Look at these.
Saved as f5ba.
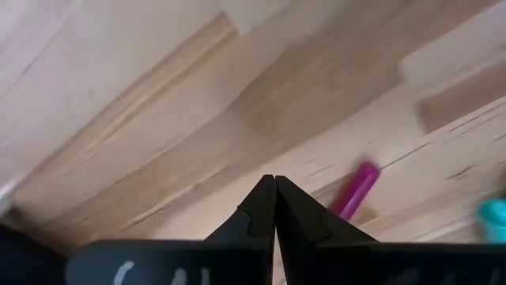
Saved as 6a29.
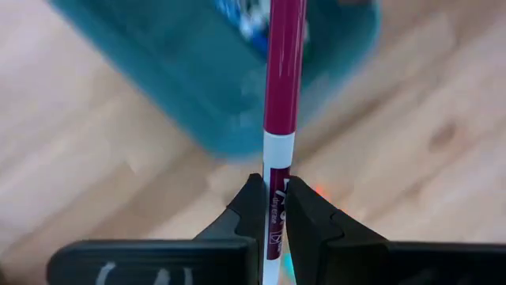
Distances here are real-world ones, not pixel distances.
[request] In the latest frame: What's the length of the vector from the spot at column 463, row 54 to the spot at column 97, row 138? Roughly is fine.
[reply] 37 cm
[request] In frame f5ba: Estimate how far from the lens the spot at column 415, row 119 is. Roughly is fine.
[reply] 12 cm
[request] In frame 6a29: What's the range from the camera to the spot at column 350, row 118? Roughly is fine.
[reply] 26 cm
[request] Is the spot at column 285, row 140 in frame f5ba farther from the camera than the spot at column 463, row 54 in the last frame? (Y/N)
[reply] N
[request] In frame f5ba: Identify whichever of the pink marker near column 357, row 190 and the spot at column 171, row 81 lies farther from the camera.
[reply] the pink marker near column 357, row 190
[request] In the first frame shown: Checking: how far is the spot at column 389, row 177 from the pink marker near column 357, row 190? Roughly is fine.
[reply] 2 cm
